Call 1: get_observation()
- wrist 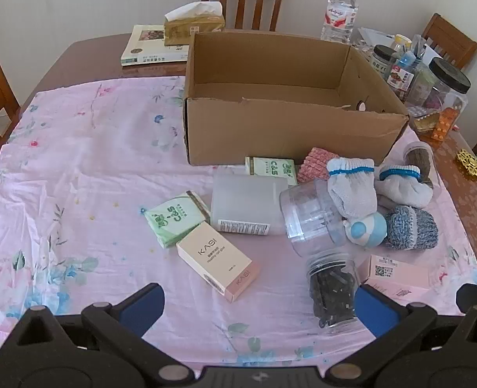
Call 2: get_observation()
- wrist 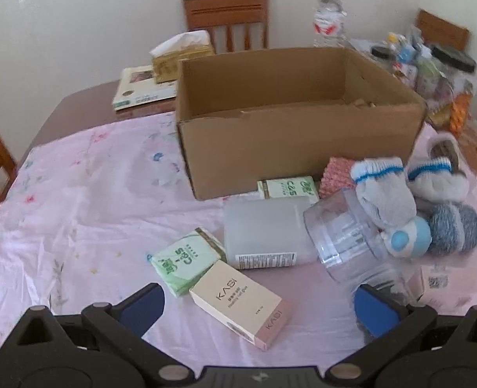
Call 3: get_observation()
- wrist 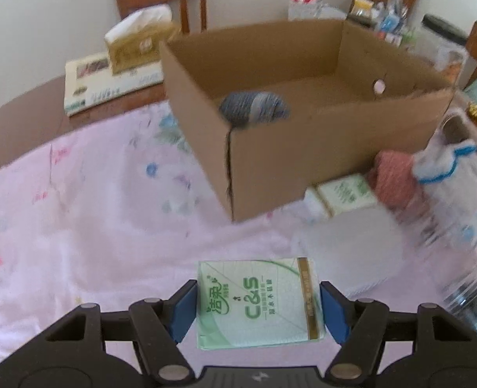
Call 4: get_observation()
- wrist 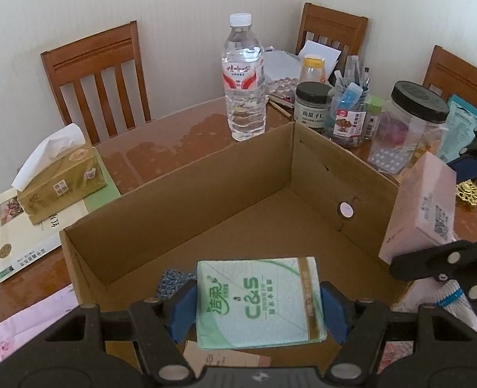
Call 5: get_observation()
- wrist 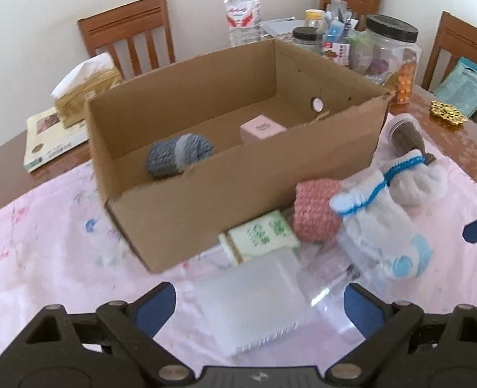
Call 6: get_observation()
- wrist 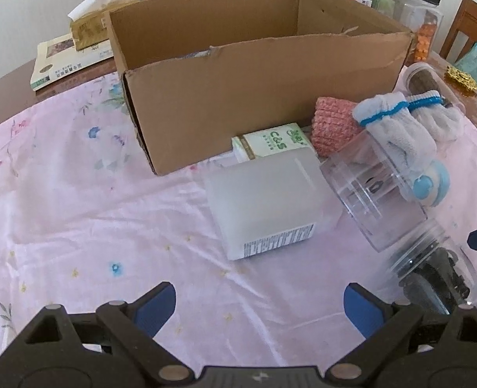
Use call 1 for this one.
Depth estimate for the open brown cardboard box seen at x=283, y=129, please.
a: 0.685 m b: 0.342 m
b
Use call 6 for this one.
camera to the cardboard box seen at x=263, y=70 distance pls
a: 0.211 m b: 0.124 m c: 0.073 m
a
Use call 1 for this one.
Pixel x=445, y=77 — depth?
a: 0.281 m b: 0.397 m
b
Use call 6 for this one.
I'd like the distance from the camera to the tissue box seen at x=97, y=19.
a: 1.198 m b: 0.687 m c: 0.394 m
c
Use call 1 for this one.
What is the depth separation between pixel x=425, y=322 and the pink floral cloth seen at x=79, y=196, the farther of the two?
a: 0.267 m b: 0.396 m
a
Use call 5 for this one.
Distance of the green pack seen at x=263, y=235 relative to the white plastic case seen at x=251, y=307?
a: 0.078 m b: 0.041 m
a
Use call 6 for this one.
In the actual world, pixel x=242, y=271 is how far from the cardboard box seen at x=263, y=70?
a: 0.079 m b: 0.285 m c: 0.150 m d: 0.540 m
c
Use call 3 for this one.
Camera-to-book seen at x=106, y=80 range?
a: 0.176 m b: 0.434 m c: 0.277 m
b
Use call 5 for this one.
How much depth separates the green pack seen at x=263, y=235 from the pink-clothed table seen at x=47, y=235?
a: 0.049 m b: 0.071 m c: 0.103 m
a
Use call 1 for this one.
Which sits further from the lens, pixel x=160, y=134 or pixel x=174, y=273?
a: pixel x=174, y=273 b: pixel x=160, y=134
b
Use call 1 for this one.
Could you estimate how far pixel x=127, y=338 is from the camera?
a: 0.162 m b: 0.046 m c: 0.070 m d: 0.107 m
c
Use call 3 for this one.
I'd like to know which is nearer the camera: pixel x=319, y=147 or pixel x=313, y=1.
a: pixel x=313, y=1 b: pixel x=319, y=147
b
